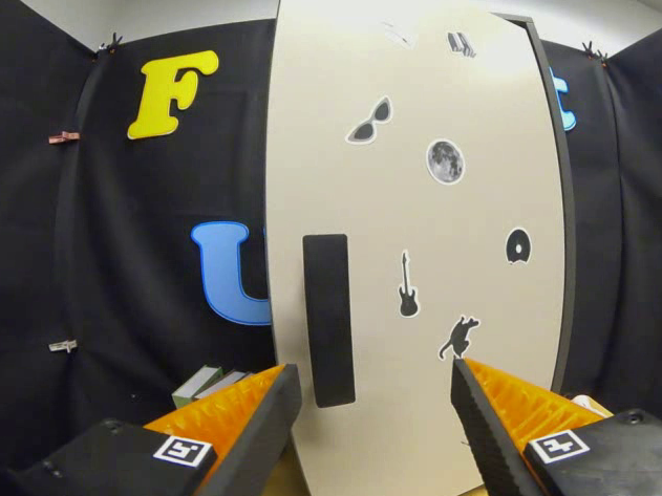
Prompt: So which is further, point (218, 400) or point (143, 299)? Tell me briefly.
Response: I think point (143, 299).

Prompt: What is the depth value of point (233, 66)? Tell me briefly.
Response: The depth is 76.6 centimeters.

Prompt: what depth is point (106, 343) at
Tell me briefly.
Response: Maybe 71.4 centimeters.

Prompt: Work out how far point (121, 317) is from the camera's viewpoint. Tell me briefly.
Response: Close to 74.6 centimeters.

